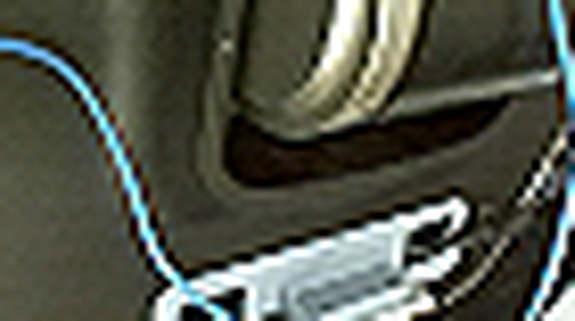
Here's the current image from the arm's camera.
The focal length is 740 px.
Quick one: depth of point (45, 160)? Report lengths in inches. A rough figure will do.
11 in

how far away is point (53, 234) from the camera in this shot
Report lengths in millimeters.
307 mm

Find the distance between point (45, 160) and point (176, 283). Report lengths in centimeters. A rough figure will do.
8 cm

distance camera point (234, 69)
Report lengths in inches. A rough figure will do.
12 in

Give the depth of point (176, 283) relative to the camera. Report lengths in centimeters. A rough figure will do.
33 cm

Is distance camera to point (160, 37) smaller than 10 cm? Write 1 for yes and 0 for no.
0

